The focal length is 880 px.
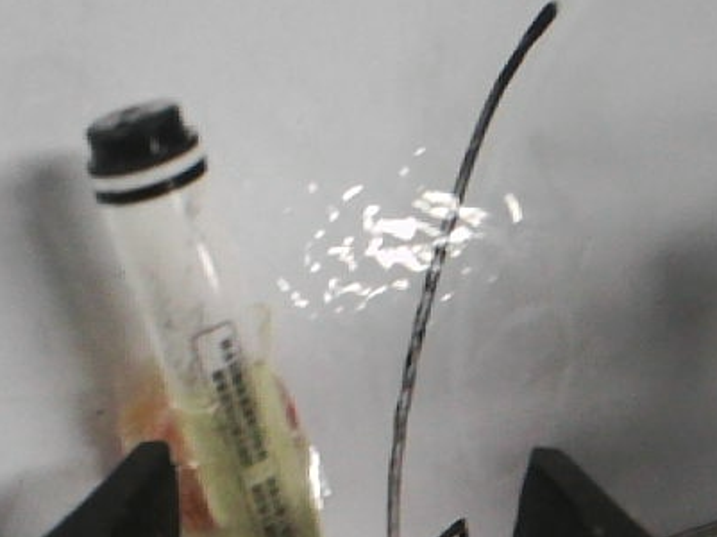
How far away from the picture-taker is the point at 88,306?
5.41 inches

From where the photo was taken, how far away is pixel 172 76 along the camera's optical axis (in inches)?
5.35

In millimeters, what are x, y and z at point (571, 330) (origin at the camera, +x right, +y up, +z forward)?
(48, -14, 199)

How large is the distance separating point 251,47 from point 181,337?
1.98 inches

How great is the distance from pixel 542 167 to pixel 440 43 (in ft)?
0.122

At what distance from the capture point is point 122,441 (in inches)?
5.74

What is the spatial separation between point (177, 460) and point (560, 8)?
12.0 cm

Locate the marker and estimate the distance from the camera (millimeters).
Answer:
(229, 439), 127 millimeters

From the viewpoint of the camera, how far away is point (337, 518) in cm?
17.5

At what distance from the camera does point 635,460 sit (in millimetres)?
224

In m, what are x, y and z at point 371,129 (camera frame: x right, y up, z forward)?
(0.002, 0.025, 0.158)

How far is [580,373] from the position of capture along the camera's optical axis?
0.204 metres

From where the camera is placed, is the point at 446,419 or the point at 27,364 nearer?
the point at 27,364

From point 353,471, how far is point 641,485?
0.303 ft

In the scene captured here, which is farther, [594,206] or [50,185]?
[594,206]

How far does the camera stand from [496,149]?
0.573ft

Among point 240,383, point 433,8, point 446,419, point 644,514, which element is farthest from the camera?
point 644,514

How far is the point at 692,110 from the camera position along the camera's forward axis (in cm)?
20.5
